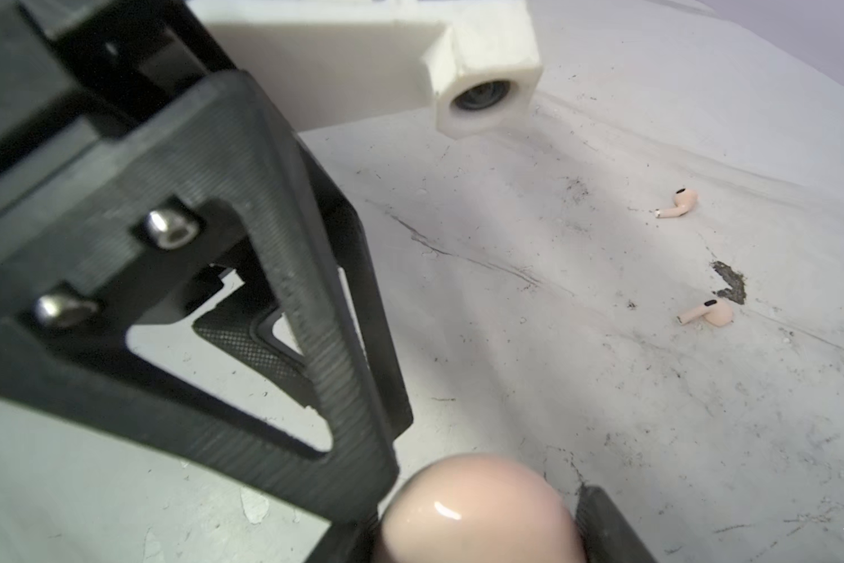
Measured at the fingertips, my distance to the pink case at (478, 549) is 2.2 centimeters.
